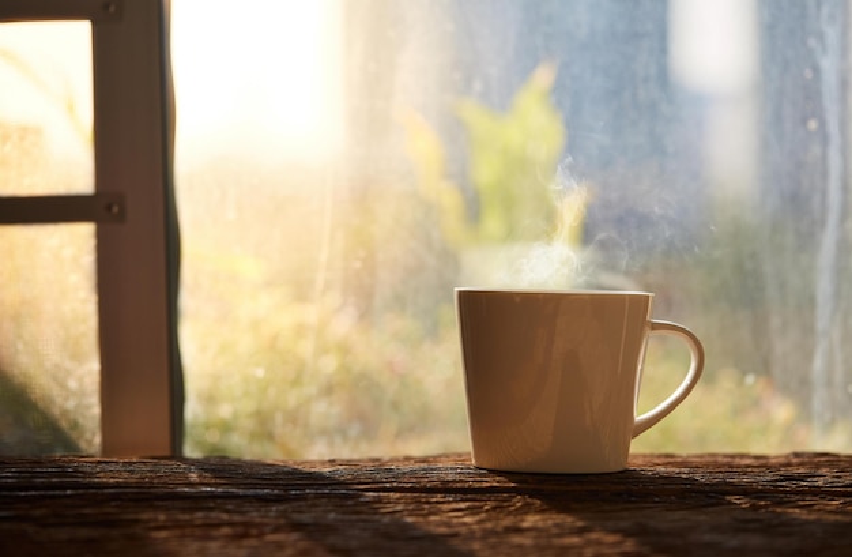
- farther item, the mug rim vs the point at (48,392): The point at (48,392)
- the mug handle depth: 79.9 centimeters
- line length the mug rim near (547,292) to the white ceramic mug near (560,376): 3.9 centimeters
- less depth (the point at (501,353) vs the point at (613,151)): The point at (501,353)
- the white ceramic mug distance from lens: 75.5 centimeters
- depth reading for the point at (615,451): 77.5 centimeters
